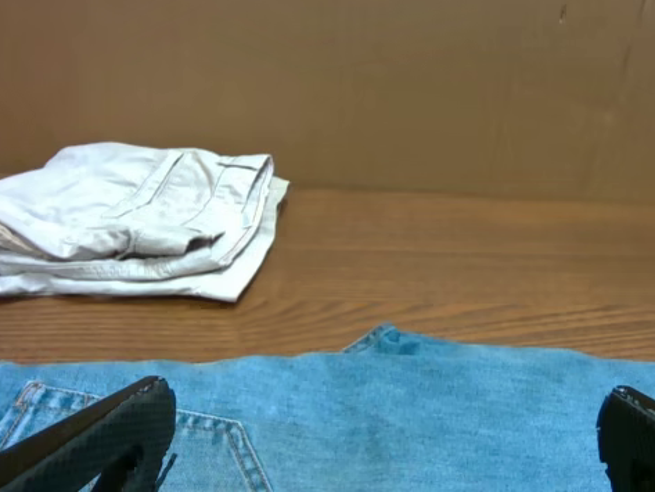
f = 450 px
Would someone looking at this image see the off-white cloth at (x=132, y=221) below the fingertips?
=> no
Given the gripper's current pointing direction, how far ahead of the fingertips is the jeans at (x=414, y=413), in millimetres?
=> 150
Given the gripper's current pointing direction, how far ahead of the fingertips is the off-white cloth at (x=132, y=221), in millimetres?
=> 308
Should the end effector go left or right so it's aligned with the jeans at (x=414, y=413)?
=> right
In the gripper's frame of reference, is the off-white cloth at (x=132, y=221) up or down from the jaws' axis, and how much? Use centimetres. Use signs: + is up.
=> -9.0
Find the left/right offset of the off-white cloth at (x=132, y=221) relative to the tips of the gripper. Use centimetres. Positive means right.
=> -23.8
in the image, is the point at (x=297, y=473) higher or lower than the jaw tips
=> lower
